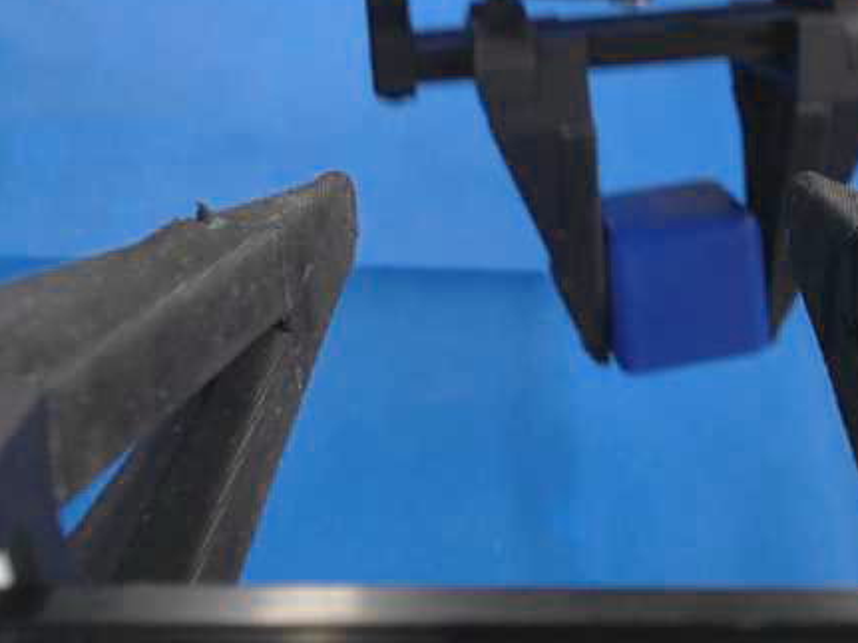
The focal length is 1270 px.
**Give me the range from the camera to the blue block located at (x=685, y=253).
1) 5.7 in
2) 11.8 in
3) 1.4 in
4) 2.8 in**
2)

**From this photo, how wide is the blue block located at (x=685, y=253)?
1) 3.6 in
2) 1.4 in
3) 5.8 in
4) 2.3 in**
2)

